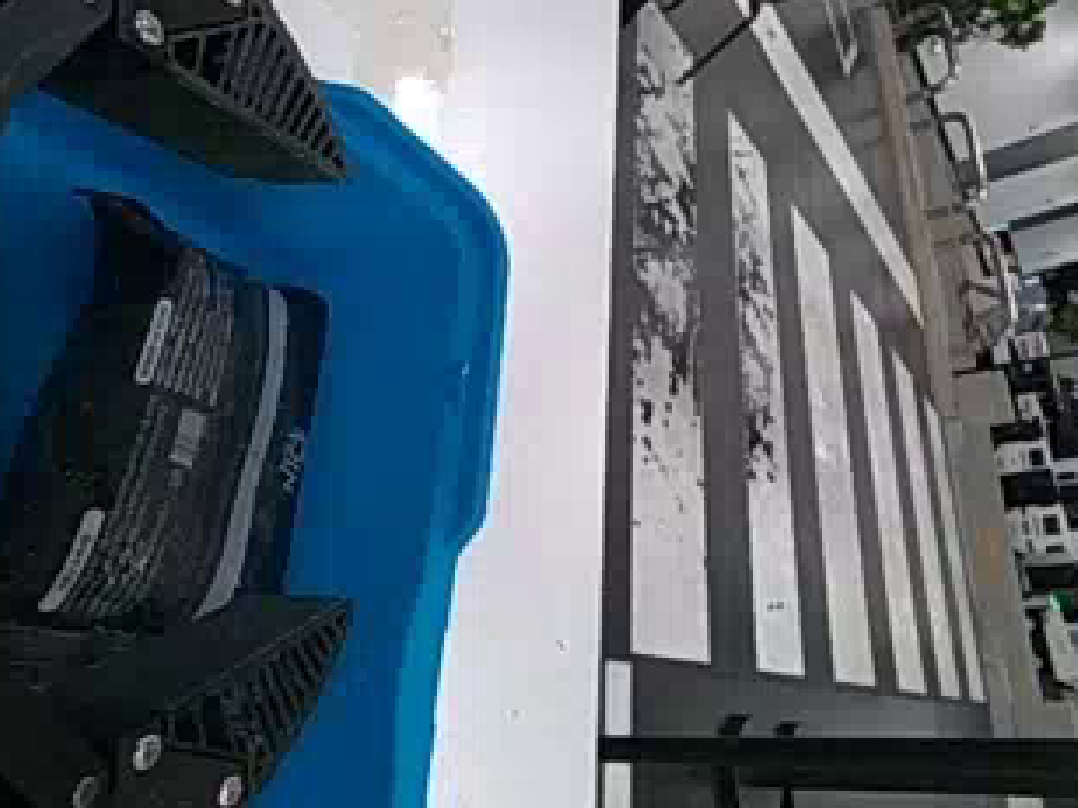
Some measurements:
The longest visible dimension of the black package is 100 mm.
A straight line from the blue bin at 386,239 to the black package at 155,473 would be 112 mm long.
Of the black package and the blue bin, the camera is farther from the blue bin.
